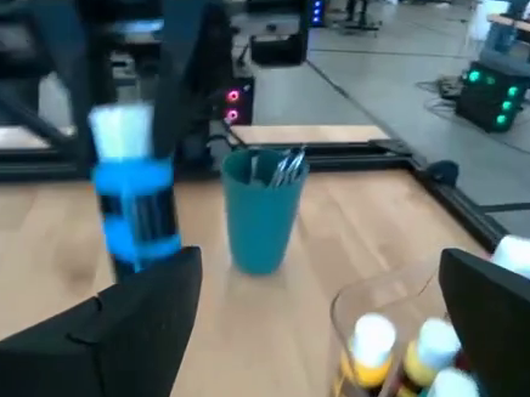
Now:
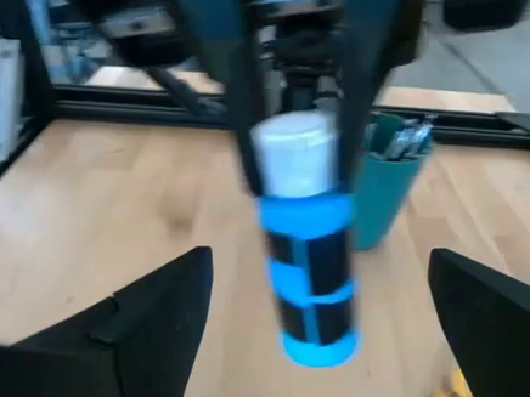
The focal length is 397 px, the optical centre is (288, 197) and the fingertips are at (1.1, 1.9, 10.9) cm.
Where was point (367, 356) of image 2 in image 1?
[273, 364]
